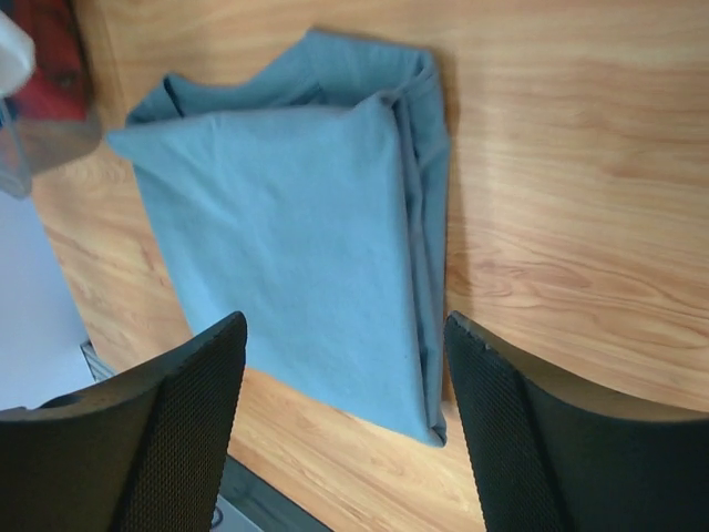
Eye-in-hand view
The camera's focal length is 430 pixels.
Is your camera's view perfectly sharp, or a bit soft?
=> A bit soft and blurry.
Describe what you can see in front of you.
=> A folded piece of blue fabric, possibly a shirt, lies on a light wood-grain surface between two dark gripper fingers. At the upper left there is part of a clear container with something dark red by it, and a white object at the very edge. A pale area is visible beyond the surface on the left.
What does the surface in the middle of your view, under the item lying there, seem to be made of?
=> It seems to be made of light brown wood, or something with a wood-grain finish.
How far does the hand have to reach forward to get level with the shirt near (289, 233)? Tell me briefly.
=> The shirt near (289, 233): 11.0cm.
